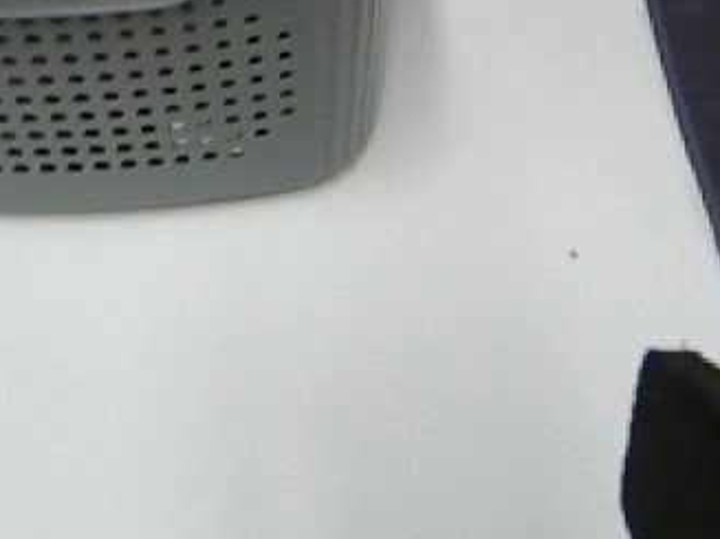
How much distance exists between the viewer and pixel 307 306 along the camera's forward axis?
417 millimetres

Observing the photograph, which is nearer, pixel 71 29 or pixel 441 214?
pixel 71 29

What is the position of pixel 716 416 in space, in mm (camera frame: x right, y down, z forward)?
(33, 13, 106)

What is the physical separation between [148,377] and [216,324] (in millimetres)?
32

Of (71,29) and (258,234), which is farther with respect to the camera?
(258,234)

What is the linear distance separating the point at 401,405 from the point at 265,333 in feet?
0.188

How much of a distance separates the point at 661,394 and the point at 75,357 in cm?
32.0

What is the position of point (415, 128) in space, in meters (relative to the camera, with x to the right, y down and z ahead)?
(0.024, -0.060, 0.462)

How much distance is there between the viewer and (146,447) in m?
0.387

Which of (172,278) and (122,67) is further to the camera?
(172,278)

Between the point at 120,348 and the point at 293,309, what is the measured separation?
0.220ft

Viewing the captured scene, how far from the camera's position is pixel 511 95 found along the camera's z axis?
47.3cm

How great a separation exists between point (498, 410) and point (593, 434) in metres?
0.032

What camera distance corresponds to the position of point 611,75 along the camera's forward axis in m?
0.478

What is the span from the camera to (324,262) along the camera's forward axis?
42.8 centimetres

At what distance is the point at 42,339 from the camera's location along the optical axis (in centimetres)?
40.9

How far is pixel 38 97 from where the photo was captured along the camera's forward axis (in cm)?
36.4

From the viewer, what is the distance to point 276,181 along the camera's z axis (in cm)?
43.2

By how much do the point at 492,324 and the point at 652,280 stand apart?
64 mm

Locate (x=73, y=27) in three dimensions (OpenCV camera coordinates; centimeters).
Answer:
(-9.1, -7.6, 33.3)

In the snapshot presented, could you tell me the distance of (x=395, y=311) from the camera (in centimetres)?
41.6
